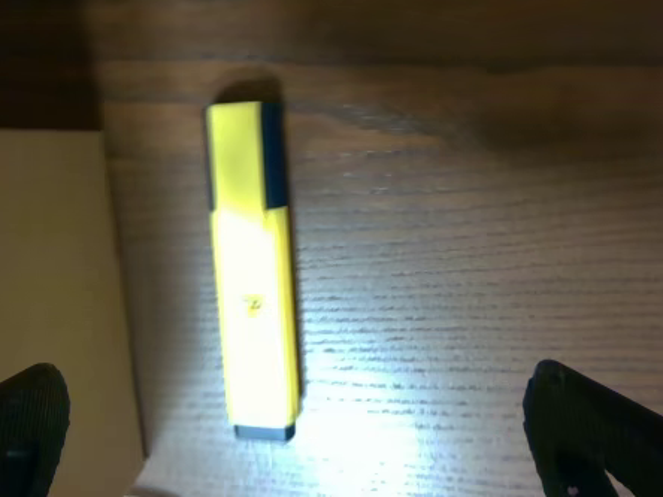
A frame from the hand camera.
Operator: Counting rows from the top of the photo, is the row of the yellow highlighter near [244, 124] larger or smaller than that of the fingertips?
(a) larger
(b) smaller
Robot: b
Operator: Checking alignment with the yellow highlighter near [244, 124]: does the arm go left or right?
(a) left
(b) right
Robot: a
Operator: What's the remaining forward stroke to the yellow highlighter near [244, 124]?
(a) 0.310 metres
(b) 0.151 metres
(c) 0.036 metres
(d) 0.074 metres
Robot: d
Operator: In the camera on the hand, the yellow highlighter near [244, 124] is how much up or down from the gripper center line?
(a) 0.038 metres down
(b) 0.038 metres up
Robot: b
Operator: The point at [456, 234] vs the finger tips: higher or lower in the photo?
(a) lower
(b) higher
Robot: b
